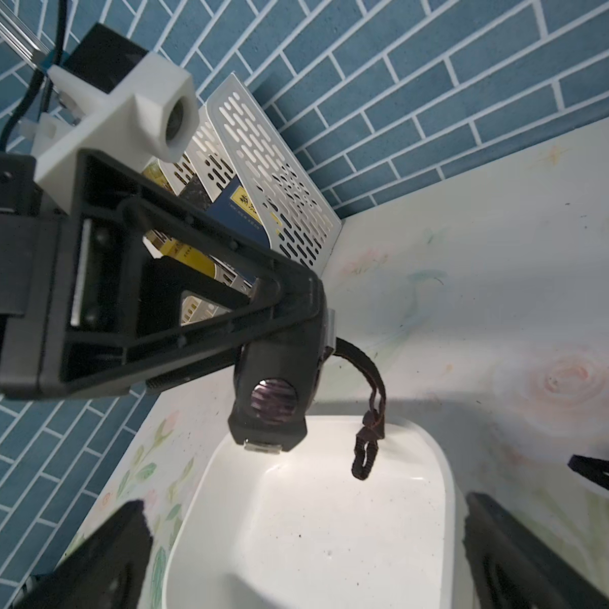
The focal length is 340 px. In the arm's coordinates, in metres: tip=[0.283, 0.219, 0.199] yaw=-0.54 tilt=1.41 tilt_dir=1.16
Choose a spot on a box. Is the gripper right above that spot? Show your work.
Box: pixel (305, 528)
Going straight down, the gripper lands: below the picture
Gap right in the picture ≈ -0.137 m
Gap up in the picture ≈ 0.088 m
Picture right, in the arm's axes = (cos(yaw), sin(yaw)) = (cos(-0.54), sin(-0.54)) = (0.858, -0.514)
Picture up, in the arm's axes = (-sin(yaw), cos(yaw)) = (0.514, 0.858)
Move = gap right * picture right + gap up * picture up = -0.137 * (0.858, -0.514) + 0.088 * (0.514, 0.858) = (-0.072, 0.146) m
New position = tip + move = (0.283, 0.219) + (-0.072, 0.146) = (0.211, 0.365) m
Distance to move = sqrt((-0.072)^2 + 0.146^2) = 0.163 m
Lined up (within 0.02 m)? 0.163 >= 0.02, so no
